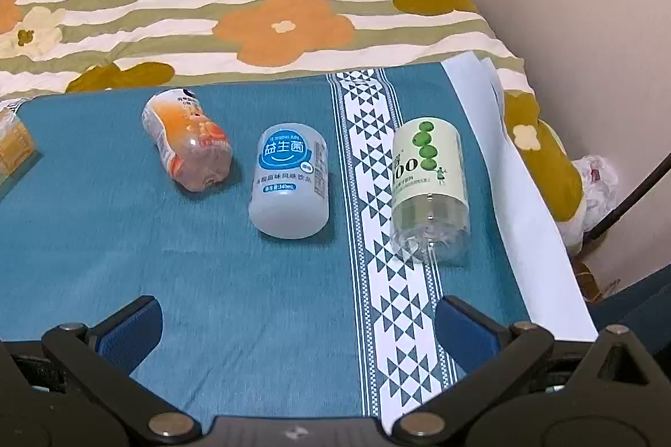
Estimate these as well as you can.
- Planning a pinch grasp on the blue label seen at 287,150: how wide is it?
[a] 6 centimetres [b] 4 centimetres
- b
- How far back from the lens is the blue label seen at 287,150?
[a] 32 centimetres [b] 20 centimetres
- a
